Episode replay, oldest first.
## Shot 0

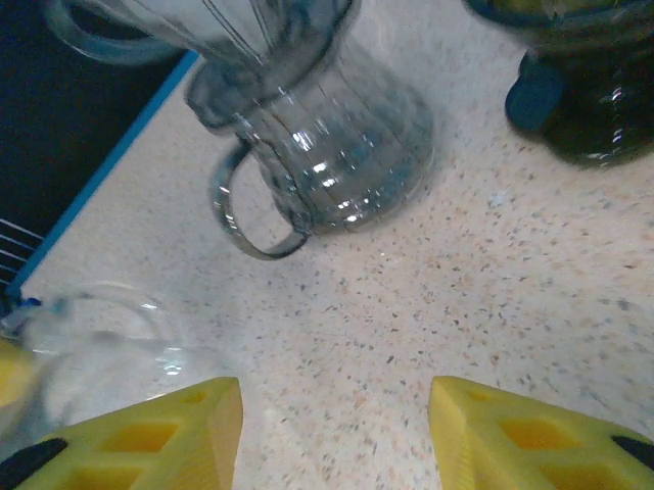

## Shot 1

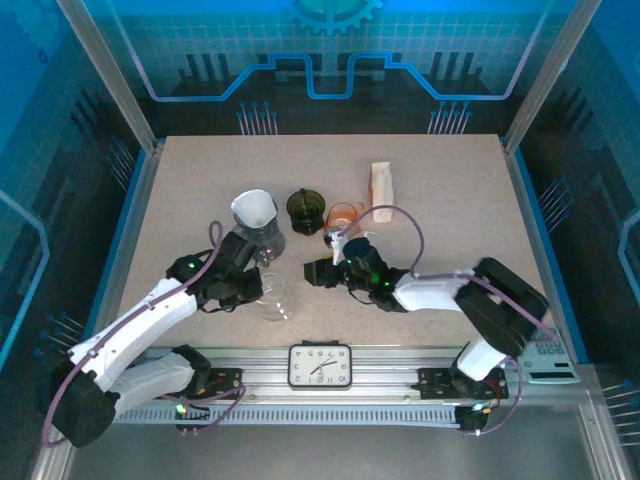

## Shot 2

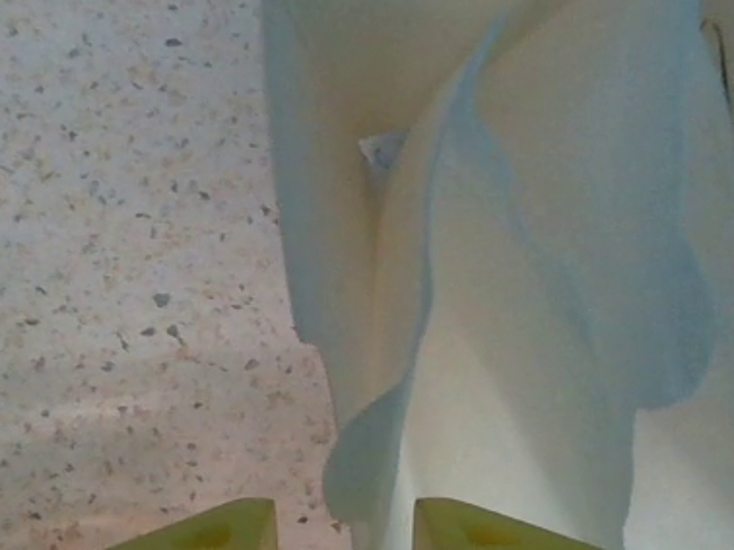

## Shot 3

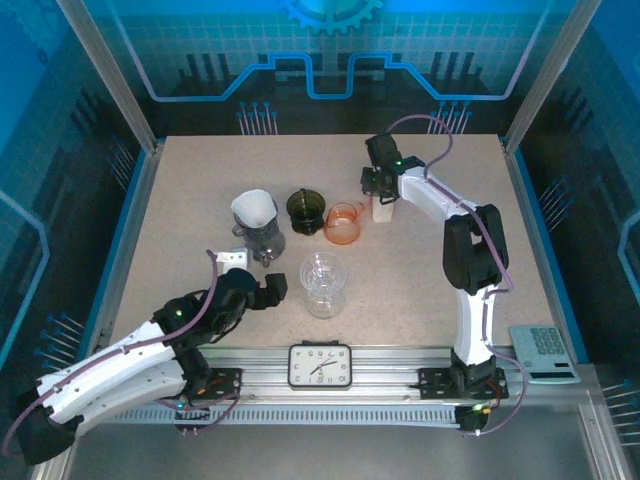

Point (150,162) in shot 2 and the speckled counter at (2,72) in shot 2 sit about 5 cm from each other.
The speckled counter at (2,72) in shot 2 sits 21 cm from the camera.
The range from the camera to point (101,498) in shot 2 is 20 cm.
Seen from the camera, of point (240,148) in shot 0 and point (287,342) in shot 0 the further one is point (287,342) in shot 0.
